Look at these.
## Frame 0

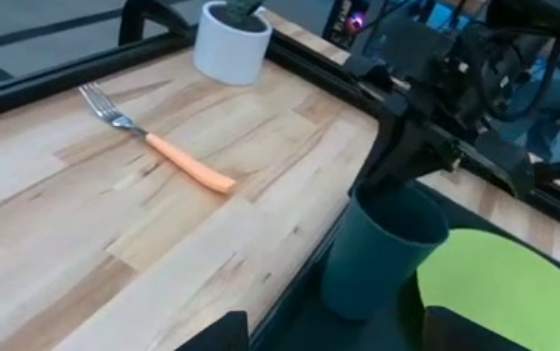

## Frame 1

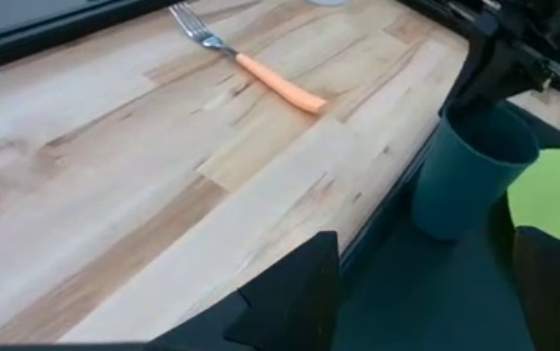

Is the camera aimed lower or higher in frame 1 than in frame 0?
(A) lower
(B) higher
(A)
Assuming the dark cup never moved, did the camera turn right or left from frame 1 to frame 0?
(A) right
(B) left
(A)
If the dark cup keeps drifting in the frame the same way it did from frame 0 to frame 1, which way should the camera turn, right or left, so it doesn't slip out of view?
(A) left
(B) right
(B)
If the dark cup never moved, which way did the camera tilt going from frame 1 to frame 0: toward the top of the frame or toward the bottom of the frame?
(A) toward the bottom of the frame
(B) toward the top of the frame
(B)
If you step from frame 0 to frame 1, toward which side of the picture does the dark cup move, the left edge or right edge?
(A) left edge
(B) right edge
(B)
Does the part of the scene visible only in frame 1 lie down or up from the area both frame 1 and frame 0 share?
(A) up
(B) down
(B)
